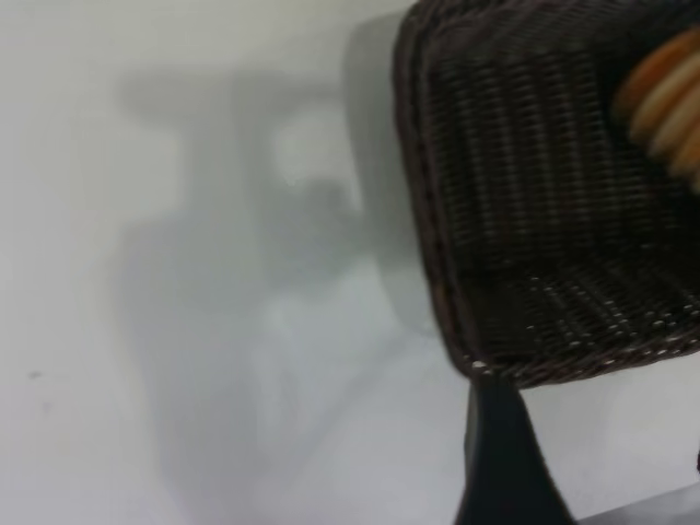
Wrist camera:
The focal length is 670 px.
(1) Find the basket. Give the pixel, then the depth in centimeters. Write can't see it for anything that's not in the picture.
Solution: x=546, y=218, 43.3 cm
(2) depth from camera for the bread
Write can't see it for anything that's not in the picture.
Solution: Estimated at 39.4 cm.
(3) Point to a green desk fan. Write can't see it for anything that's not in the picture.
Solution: can't see it
